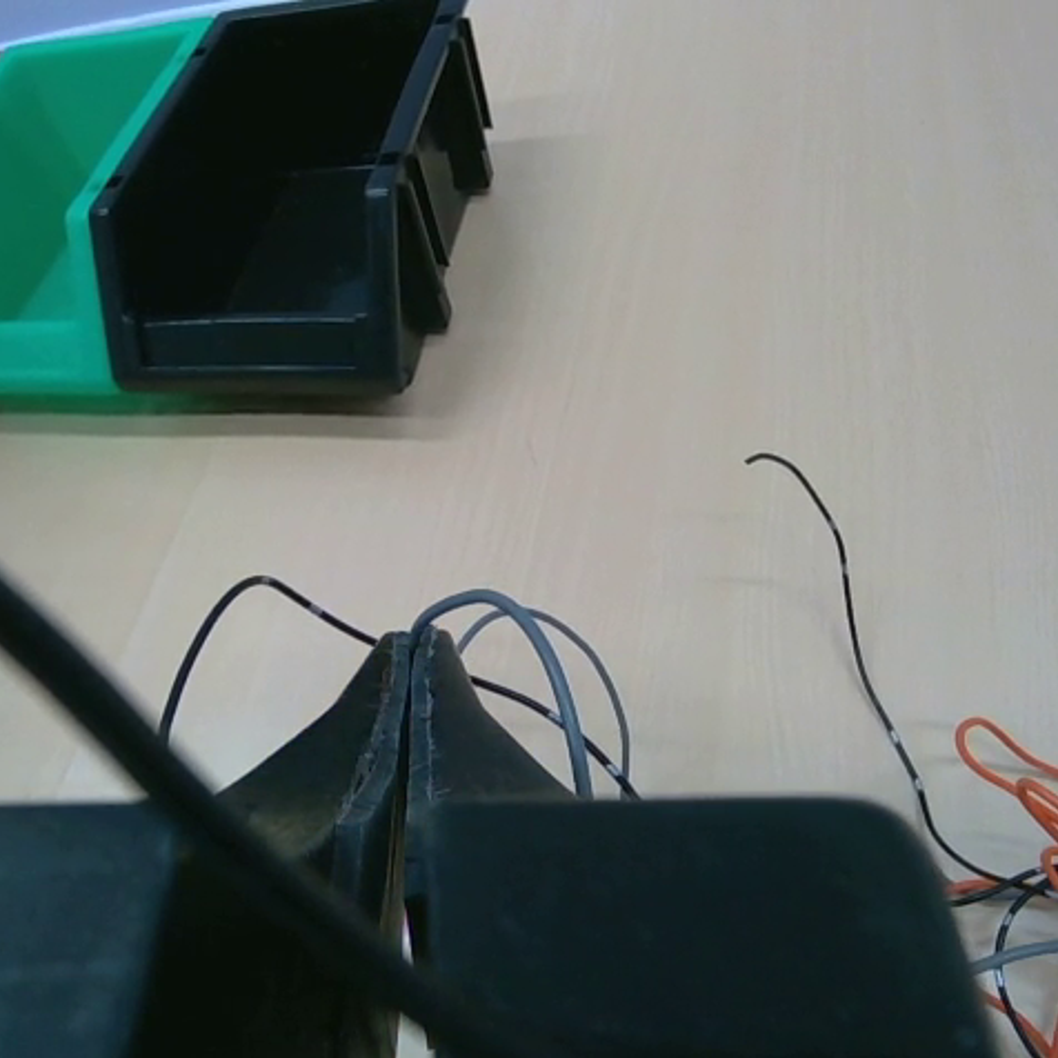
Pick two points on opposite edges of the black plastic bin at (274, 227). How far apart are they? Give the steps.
Real size ≈ 15.0 cm
Edge pixels: (101, 197), (467, 197)
Apparent size = 467 - 101 = 366 px
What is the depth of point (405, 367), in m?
0.32
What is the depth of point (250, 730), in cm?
27.5
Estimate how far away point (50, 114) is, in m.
0.44
